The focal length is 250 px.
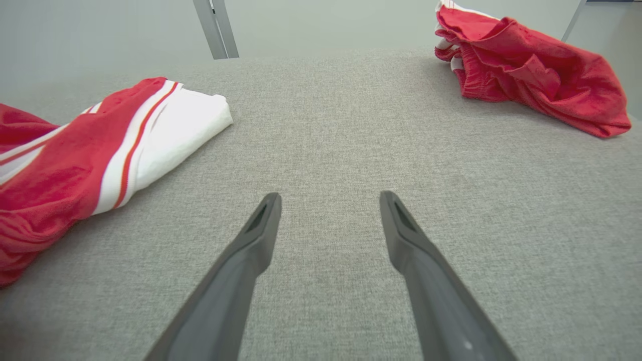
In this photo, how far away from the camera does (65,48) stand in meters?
0.663

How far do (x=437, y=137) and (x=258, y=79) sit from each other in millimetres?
214

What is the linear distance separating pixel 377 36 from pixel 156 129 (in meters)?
0.667

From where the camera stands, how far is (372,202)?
166 mm

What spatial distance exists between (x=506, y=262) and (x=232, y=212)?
167mm

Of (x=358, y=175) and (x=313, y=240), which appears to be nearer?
(x=313, y=240)

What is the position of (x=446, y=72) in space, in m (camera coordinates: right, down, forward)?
(0.150, -0.127, 0.292)

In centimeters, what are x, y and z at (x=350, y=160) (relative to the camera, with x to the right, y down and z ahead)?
(2.4, -1.5, 19.3)

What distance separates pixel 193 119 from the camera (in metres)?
0.205

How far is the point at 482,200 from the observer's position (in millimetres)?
162

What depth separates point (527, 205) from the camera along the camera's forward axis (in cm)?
15.8

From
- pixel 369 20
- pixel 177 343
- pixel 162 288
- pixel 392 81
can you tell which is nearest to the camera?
pixel 177 343

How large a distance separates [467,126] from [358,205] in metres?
0.132

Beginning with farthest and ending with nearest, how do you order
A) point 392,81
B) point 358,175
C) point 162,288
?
1. point 392,81
2. point 358,175
3. point 162,288

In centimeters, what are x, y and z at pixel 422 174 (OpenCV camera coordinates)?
(7.4, -0.3, 17.9)

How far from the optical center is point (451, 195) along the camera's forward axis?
0.166 m

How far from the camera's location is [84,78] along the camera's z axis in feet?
1.189

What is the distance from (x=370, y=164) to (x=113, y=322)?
0.184m

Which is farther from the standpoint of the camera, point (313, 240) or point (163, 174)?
point (163, 174)

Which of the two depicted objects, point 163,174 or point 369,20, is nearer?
point 163,174

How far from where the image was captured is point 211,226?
160 millimetres

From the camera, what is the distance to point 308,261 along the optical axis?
0.143 meters

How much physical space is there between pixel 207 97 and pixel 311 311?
0.198 meters
